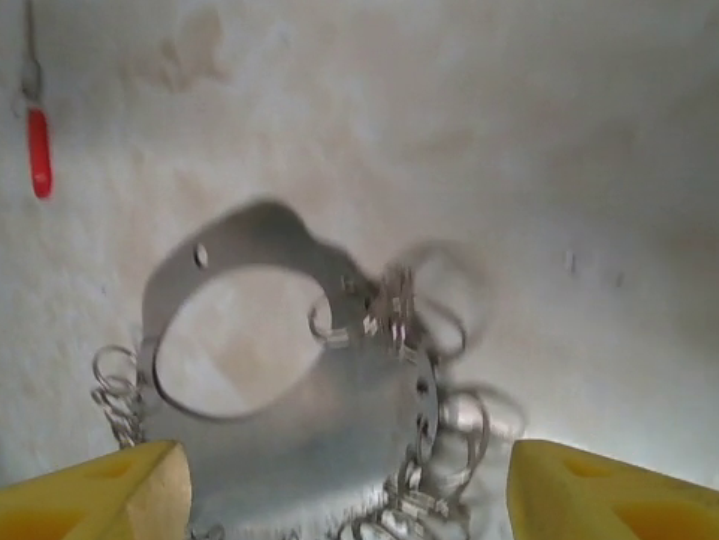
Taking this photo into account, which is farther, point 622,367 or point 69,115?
point 69,115

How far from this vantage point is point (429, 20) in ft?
0.477

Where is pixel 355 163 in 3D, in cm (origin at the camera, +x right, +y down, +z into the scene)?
(-0.1, -3.0, 16.7)

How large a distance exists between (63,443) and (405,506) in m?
0.245

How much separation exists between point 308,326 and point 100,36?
17.2cm

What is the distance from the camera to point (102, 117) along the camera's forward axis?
0.859ft

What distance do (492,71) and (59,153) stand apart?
0.246 m

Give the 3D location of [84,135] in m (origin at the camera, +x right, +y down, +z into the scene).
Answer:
(-0.132, -0.065, 0.276)

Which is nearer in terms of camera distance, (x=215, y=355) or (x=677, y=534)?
(x=677, y=534)

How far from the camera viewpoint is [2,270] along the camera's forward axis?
1.218ft

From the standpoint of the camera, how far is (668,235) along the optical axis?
0.116m

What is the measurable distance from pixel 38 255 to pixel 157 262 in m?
0.132

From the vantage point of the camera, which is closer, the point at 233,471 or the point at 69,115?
the point at 233,471

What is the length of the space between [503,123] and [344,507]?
0.124m

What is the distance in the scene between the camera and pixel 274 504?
0.208 metres

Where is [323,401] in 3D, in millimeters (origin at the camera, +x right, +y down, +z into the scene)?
(-11, 41, 186)

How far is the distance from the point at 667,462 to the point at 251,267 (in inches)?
5.30

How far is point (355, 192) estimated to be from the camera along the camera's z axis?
16.8 cm

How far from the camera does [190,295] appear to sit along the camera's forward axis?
0.751 feet

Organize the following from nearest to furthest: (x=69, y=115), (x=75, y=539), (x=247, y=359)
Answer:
(x=75, y=539), (x=247, y=359), (x=69, y=115)

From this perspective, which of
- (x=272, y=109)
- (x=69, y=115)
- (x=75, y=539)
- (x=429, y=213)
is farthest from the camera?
(x=69, y=115)

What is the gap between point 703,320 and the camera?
0.374 feet

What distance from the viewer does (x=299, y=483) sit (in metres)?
0.198
